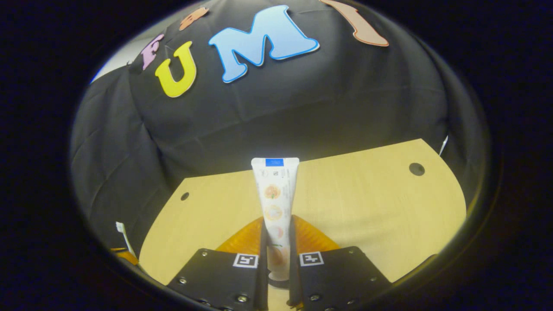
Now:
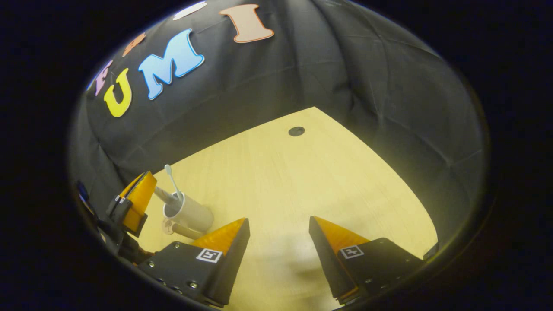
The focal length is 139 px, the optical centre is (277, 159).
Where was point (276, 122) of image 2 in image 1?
[389, 151]
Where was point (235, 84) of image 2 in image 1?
[355, 90]
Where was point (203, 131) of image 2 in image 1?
[298, 140]
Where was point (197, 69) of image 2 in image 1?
[307, 56]
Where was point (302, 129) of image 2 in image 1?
[422, 168]
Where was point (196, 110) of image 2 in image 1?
[297, 111]
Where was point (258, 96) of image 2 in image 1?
[376, 113]
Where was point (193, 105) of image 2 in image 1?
[294, 102]
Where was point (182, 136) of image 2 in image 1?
[265, 139]
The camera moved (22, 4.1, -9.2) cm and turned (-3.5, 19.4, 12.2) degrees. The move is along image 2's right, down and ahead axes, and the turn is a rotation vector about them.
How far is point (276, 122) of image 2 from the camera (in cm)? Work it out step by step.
In image 1: (389, 151)
Lens distortion: too large to triangulate
Depth ≈ 52.9 cm
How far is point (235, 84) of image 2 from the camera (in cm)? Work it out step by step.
In image 1: (355, 90)
Lens distortion: too large to triangulate
Depth ≈ 44.0 cm
